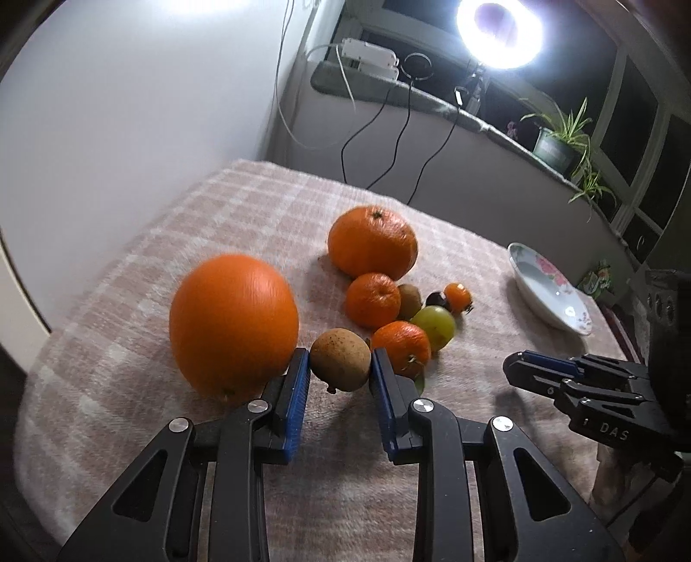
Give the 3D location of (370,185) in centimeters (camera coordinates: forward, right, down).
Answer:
(60.0, 7.1, -24.6)

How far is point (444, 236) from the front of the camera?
33.9 centimetres

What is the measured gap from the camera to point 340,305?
190 millimetres

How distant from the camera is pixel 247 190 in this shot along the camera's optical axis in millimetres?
275

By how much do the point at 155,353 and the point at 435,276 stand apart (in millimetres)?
249

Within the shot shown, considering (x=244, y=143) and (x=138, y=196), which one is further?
(x=244, y=143)

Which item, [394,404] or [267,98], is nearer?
[394,404]

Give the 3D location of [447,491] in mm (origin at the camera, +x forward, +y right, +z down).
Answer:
(43, 24, 46)

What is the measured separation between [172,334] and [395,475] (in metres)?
0.125

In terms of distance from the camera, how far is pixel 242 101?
1.039 feet

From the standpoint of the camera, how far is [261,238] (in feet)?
0.722

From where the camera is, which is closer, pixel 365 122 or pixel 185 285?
pixel 185 285

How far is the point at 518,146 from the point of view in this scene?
19.51 inches

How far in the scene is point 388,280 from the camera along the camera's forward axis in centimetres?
17.9

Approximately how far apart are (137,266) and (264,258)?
0.103 m

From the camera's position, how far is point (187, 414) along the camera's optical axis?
0.104 meters

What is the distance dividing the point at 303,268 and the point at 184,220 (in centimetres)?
12.4

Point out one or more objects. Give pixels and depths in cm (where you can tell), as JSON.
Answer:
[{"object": "small brown fruit", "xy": [341, 352], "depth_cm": 10.6}, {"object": "leafy mandarin", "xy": [401, 346], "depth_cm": 13.9}, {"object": "potted plant", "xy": [557, 143]}, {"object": "large orange", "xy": [232, 320], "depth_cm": 9.2}, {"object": "bright ring lamp", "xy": [499, 30]}]
